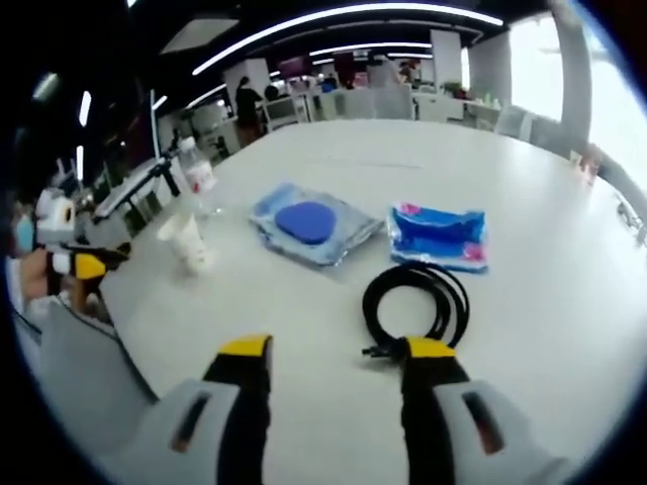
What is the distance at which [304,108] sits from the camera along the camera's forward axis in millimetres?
2627

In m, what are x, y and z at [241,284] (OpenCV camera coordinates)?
(-0.120, 0.051, 0.255)

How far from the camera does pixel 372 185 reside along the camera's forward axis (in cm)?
38.8

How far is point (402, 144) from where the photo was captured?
55.3 centimetres

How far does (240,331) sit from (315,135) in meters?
0.762

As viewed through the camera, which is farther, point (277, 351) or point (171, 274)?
point (171, 274)

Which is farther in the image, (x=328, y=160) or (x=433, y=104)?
(x=433, y=104)

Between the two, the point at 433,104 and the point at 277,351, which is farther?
the point at 433,104

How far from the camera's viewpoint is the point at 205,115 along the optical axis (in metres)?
3.919

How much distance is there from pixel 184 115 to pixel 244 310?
6.042 meters

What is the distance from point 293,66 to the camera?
7.881 feet

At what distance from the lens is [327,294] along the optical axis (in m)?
0.227

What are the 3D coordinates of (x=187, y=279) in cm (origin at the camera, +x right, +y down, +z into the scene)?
(-23.1, 5.4, 27.5)

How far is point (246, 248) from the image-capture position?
0.307 meters

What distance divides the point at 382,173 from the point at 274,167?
30.4cm

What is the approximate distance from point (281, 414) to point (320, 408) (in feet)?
0.118

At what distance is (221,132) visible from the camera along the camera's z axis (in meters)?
3.507

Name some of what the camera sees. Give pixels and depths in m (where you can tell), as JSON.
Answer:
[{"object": "bag", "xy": [308, 222], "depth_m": 0.308}, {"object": "cable", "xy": [418, 307]}]
